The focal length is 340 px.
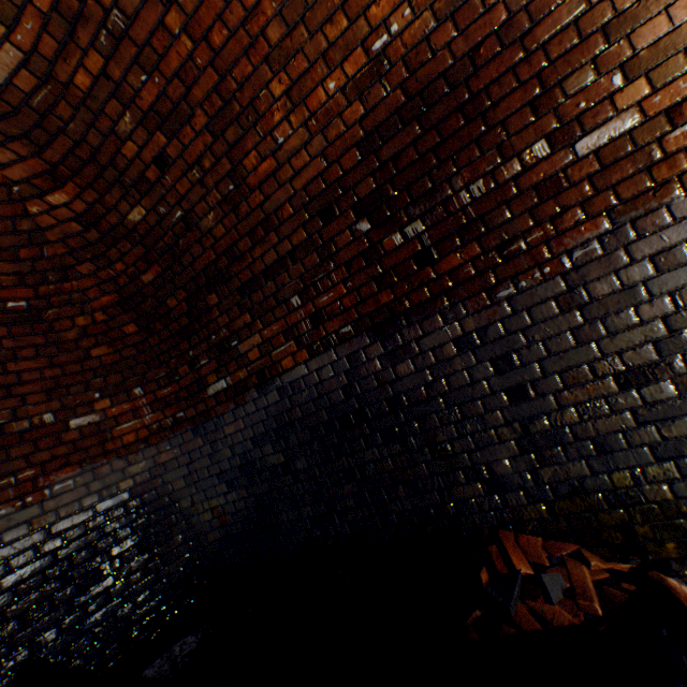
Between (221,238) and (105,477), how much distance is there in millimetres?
2280

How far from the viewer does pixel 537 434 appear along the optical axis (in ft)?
6.19

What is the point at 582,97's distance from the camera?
160 centimetres

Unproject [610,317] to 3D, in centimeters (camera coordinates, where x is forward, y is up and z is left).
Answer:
(168, 13, -131)

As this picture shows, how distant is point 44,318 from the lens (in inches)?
112

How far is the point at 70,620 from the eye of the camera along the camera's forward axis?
2.48 m

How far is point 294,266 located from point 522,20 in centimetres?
174

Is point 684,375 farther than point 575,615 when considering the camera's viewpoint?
Yes

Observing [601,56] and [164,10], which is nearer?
[601,56]

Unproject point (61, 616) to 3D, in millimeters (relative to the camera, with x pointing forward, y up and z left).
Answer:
(2457, -1954, 2016)

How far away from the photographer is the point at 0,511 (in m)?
2.41

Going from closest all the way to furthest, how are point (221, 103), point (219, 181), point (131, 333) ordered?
point (221, 103) < point (219, 181) < point (131, 333)

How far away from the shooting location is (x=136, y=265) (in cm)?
290

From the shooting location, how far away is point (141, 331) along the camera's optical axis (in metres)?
3.17

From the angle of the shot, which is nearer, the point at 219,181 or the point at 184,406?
the point at 219,181

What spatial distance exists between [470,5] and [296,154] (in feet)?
3.69

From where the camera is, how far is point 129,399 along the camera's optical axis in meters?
3.20

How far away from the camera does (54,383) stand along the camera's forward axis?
114 inches

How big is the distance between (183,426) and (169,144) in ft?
7.62

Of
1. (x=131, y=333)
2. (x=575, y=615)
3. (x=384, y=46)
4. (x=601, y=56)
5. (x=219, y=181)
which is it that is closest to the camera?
(x=575, y=615)

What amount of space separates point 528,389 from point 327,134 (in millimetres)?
1878

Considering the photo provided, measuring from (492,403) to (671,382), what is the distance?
788mm

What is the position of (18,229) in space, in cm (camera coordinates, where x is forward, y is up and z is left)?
(257, 86, 243)
